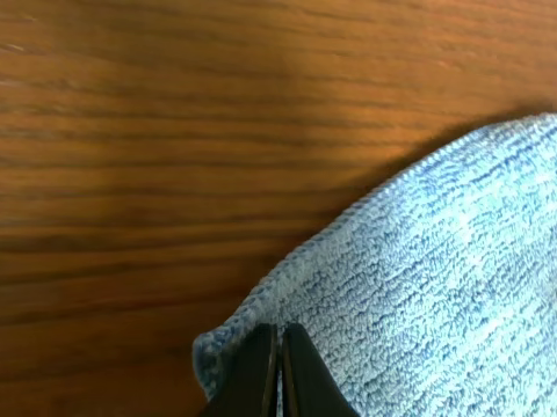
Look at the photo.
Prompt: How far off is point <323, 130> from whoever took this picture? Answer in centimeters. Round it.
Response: 11cm

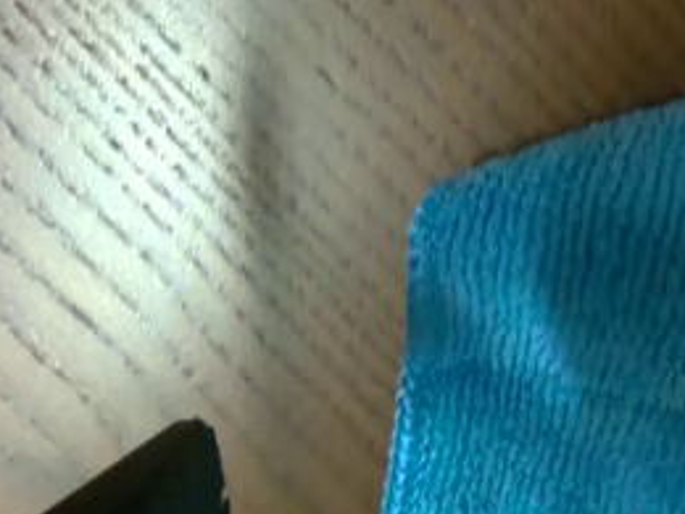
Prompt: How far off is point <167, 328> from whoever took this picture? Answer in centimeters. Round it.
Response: 14cm

